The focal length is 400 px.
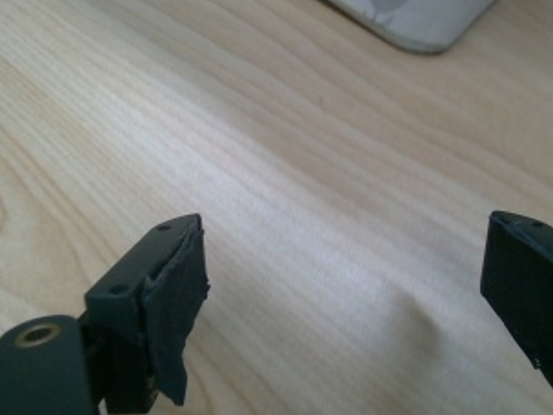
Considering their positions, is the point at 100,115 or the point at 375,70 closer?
the point at 100,115

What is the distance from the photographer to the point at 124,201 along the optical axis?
4.89 inches

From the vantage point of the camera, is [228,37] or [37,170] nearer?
[37,170]

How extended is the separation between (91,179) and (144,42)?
6.2 centimetres

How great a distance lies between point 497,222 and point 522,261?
0.012 meters

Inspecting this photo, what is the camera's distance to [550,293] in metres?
0.069

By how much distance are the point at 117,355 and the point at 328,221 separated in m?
0.076

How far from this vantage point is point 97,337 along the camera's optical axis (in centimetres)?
6.6

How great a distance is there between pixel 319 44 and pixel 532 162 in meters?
0.097

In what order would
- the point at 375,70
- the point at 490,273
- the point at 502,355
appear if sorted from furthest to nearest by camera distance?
the point at 375,70 > the point at 502,355 > the point at 490,273

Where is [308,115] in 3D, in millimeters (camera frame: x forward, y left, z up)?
(145, -12, 34)

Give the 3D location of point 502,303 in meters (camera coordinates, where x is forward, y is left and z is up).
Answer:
(0.084, -0.051, -0.021)

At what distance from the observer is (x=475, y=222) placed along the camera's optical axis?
0.130 meters

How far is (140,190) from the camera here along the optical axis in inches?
4.97

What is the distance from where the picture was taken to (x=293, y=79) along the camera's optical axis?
0.503ft

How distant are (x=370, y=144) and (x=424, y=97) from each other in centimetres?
3.6

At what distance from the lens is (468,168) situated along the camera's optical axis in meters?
0.140

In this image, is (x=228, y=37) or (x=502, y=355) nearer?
(x=502, y=355)

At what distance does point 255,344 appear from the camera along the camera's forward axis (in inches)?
4.23

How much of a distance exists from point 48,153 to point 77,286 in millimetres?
46

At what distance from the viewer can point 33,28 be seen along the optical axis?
154 millimetres

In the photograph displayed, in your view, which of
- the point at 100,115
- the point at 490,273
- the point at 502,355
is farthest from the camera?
the point at 100,115

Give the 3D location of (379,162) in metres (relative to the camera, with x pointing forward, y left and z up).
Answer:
(0.138, -0.037, 0.016)
